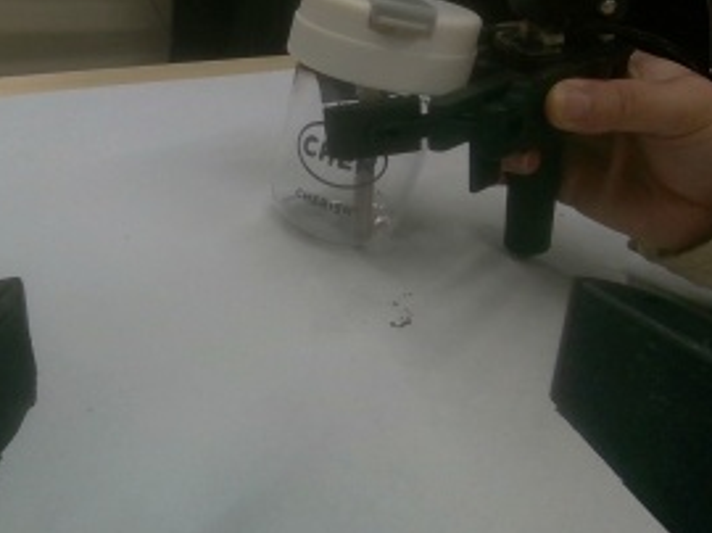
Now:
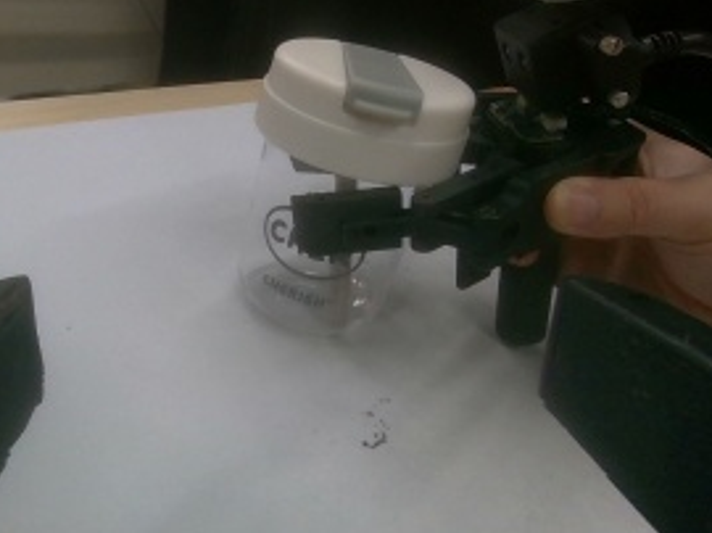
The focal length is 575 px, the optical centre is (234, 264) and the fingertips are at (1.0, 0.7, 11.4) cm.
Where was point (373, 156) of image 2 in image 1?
[394, 67]
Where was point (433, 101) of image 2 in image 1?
[446, 18]
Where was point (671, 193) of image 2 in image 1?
[656, 91]
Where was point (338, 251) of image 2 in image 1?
[365, 155]
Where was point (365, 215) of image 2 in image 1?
[388, 119]
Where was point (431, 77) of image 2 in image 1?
[443, 5]
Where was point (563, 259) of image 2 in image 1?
[564, 167]
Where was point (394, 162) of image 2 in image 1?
[412, 72]
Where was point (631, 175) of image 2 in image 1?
[621, 78]
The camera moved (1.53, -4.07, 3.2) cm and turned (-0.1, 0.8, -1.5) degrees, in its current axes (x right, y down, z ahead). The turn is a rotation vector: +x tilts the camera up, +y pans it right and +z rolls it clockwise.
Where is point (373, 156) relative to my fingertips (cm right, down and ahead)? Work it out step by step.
Same point in image 1: (394, 67)
Lens distortion: small
Without the rotation = (394, 67) rotated by (0.1, -0.8, 1.5) degrees = (391, 71)
Shift in y = 71 - 156 = -85 px
Pixels from centre = 71 - 264 = -193 px
Depth = (focal length × move down - pixels from centre × move ahead) / shift = (575 × (-4.07) - (-193) × 3.2) / (-85) = (-2340.25 - (-617.6)) / (-85) = -1722.65 / (-85) = 20.3 cm
Right of the camera = (x - centre x) × depth / focal length = (373 - 234) × 20.3 / 575 = 4.9 cm
Down from the camera = (y - centre y) × depth / focal length = (156 - 264) × 20.3 / 575 = -3.8 cm
From the fingertips = (right, down, depth) - fingertips = (4.9, -3.8, 20.3) - (1.0, 0.7, 11.4) = (3.9, -4.5, 8.9) cm
Between the fingers? no
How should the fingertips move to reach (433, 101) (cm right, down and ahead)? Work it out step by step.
Same point in image 1: (446, 18)
Lens distortion: small
Without the rotation = (446, 18) rotated by (0.1, -0.8, 1.5) degrees = (443, 24)
Shift in y = 24 - 101 = -77 px
Pixels from centre = 24 - 264 = -240 px
Depth = (focal length × move down - pixels from centre × move ahead) / shift = (575 × (-4.07) - (-240) × 3.2) / (-77) = (-2340.25 - (-768)) / (-77) = -1572.25 / (-77) = 20.4 cm
Right of the camera = (x - centre x) × depth / focal length = (433 - 234) × 20.4 / 575 = 7.1 cm
Down from the camera = (y - centre y) × depth / focal length = (101 - 264) × 20.4 / 575 = -5.8 cm
From the fingertips = (right, down, depth) - fingertips = (7.1, -5.8, 20.4) - (1.0, 0.7, 11.4) = (6.1, -6.5, 9.0) cm
Between the fingers? no
